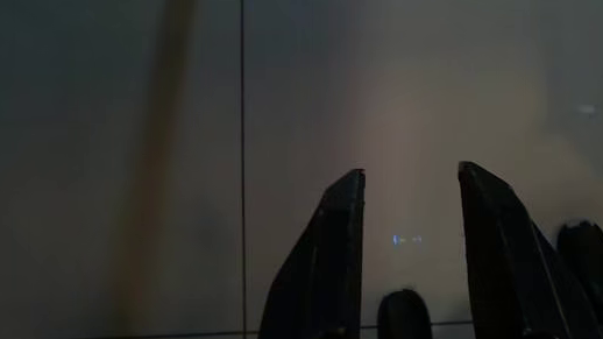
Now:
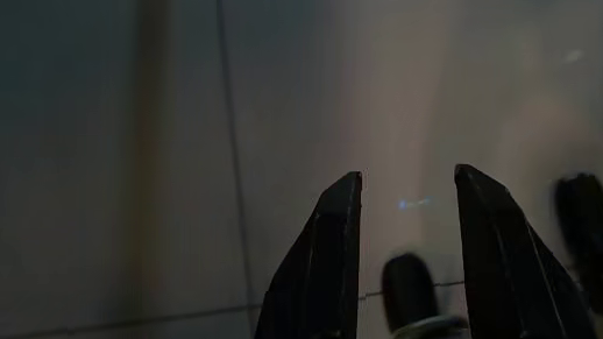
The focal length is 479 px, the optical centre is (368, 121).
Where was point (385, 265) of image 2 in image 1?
[383, 299]
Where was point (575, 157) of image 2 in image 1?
[580, 206]
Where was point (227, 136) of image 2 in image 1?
[237, 157]
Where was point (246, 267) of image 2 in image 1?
[242, 290]
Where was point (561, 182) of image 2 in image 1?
[564, 228]
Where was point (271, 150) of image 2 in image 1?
[279, 174]
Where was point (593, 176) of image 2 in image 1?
[596, 225]
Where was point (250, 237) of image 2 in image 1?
[250, 259]
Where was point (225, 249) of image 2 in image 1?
[223, 270]
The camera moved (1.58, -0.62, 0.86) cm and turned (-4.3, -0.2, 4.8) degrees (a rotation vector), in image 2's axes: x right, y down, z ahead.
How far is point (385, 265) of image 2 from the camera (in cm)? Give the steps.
Same point in image 1: (383, 299)
Lens distortion: small
With the camera's turn undone = (383, 299) rotated by (4.3, 0.2, -4.8) degrees = (397, 257)
Disparity in x = 397 - 385 = 12 px
Pixels from centre = 397 - 368 = 29 px
Depth = (focal length * move right - pixels from centre * move ahead) / disparity = (479 * 1.58 - 29 * 0.86) / 12 = (756.82 - 24.94) / 12 = 731.88 / 12 = 61.0 cm
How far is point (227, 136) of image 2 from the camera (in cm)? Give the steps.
Same point in image 1: (237, 157)
Lens distortion: small
With the camera's turn undone = (237, 157) rotated by (4.3, 0.2, -4.8) degrees = (241, 132)
Disparity in x = 241 - 227 = 14 px
Pixels from centre = 241 - 368 = -127 px
Depth = (focal length * move right - pixels from centre * move ahead) / disparity = (479 * 1.58 - (-127) * 0.86) / 14 = (756.82 - (-109.22)) / 14 = 866.04 / 14 = 61.9 cm
